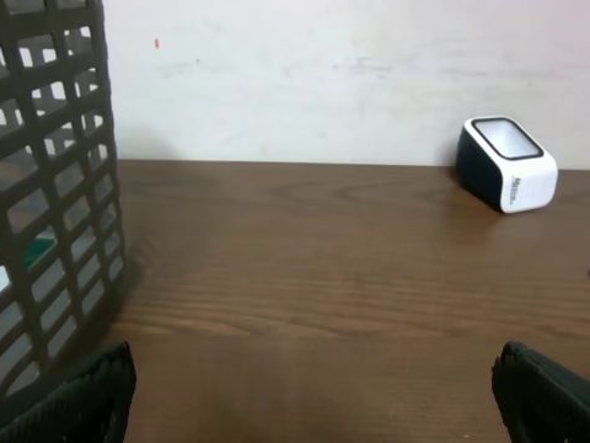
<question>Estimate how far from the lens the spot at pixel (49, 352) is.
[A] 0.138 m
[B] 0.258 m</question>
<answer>[B]</answer>
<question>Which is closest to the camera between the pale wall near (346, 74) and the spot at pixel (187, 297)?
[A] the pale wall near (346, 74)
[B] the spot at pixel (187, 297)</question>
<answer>[B]</answer>
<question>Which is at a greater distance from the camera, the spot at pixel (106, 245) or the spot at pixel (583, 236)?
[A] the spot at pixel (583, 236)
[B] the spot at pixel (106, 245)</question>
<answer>[A]</answer>
